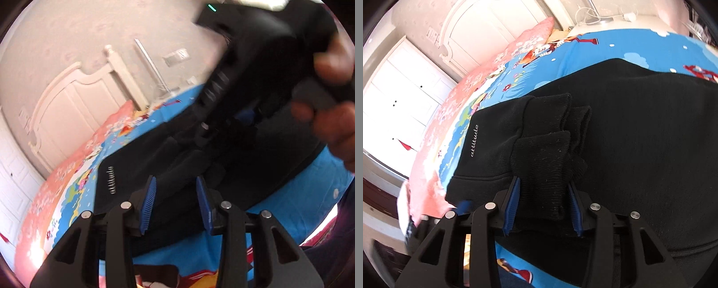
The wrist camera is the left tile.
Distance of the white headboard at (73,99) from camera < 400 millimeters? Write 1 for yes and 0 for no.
0
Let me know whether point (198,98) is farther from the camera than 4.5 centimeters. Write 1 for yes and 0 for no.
1
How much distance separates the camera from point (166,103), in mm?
552 millimeters
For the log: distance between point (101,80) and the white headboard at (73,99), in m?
0.316 meters
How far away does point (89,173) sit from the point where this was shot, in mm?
453 millimeters
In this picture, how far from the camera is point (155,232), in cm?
13.8 centimeters
